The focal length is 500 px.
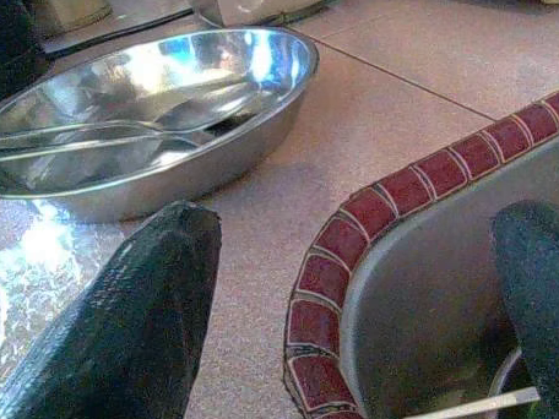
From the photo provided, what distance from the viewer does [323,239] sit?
0.184 m

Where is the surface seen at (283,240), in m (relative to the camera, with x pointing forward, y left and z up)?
(0.189, -0.002, -0.012)

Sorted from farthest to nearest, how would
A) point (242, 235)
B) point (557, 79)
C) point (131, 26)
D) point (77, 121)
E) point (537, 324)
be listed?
point (131, 26)
point (77, 121)
point (557, 79)
point (242, 235)
point (537, 324)

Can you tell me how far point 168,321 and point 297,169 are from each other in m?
0.158

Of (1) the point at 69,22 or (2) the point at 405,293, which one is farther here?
(1) the point at 69,22

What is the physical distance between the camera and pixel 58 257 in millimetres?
215

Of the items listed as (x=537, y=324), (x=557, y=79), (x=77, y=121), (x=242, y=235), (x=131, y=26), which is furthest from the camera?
(x=131, y=26)

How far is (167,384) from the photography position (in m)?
0.073

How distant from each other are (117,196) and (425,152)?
5.18 inches

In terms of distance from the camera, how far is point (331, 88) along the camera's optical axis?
0.284 m

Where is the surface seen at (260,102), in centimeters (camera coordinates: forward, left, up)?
(27.2, 1.1, 6.0)

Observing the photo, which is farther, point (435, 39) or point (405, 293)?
point (435, 39)

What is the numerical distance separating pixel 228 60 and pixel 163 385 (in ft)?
0.851

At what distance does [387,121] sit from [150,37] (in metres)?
0.310

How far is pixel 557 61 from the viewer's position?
0.250m

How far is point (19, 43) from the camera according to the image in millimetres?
403

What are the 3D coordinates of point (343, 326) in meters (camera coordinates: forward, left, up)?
(0.162, -0.021, -0.038)

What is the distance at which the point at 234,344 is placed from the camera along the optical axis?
155 millimetres

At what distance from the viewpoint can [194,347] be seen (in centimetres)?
8.7

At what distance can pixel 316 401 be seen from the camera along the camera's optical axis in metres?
0.132

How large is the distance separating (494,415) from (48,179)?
0.829ft

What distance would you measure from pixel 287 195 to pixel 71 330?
0.495 ft

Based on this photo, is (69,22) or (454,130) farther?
(69,22)
